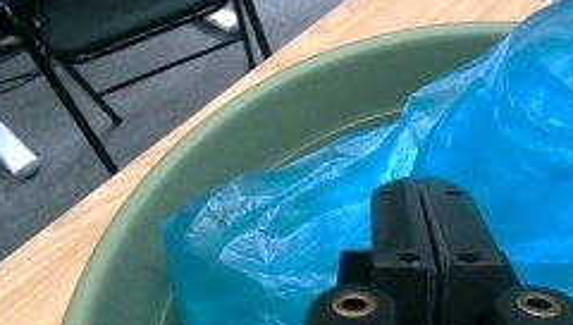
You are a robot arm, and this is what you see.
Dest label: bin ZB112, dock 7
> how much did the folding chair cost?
can't tell from the photo
> Say whether the spot at pixel (51, 218) is located less than 3 meters from the camera that shot this. Answer yes or no.
yes
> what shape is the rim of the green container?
curved, round or oval
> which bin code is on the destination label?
ZB112
> Where along the depth axis is the spot at (220, 158), counting from the camera (m)? Roughly is fine.
Close to 0.2 meters.
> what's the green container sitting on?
It's on a light wood-grain tabletop.
